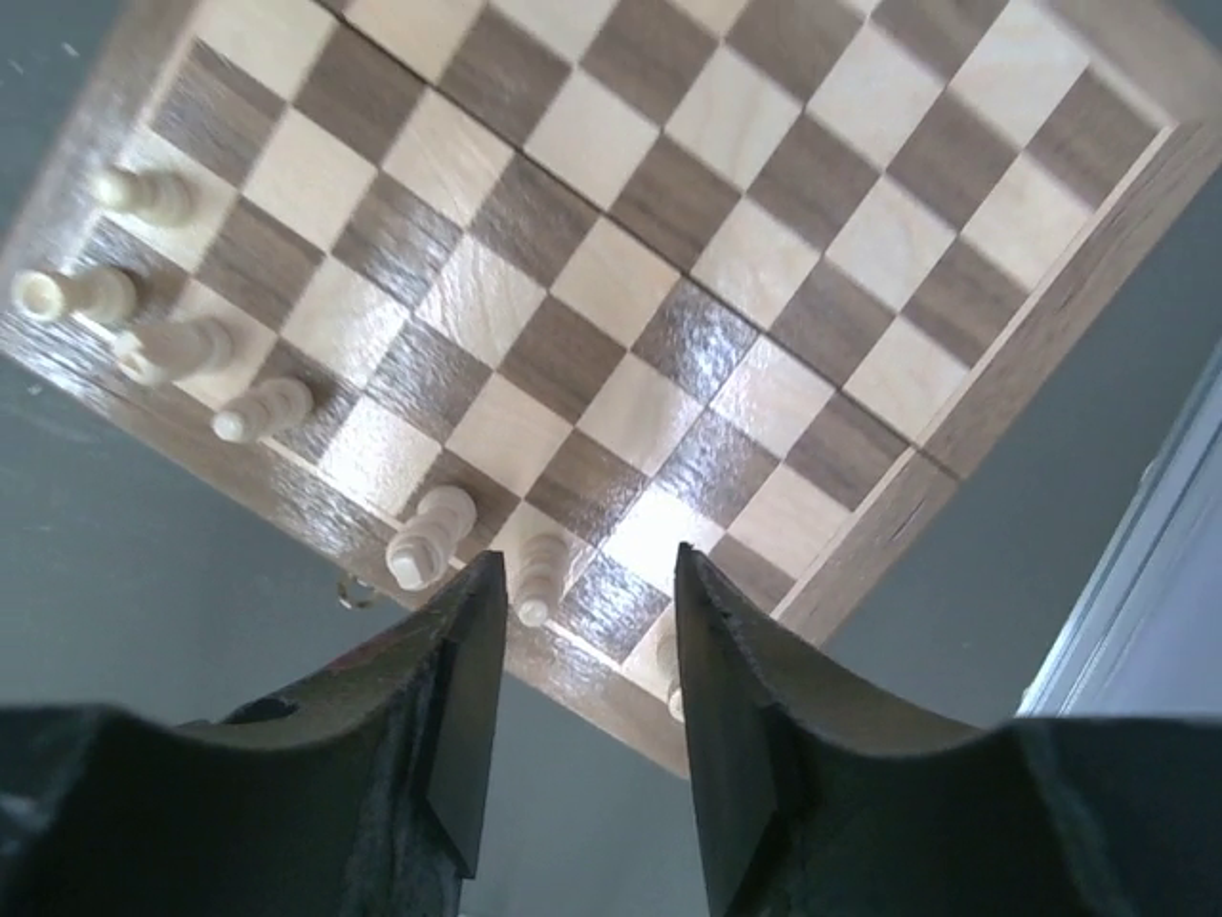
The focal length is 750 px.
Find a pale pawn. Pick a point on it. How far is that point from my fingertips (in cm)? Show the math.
Where the fingertips would meet: pixel (592, 566), depth ≈ 14.9 cm
Pale pawn: pixel (422, 549), depth ≈ 19.9 cm
Forward = object depth - fingertip depth = 19.9 - 14.9 = 5.0 cm
Right of the fingertips ≈ -4.6 cm
Down from the fingertips ≈ 0.2 cm
Straight-line distance = √(forward² + right² + down²) = √(5.0² + (-4.6)² + 0.2²) = 6.8 cm
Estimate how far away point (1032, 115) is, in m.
0.22
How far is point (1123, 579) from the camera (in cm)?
28.6
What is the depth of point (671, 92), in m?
0.22
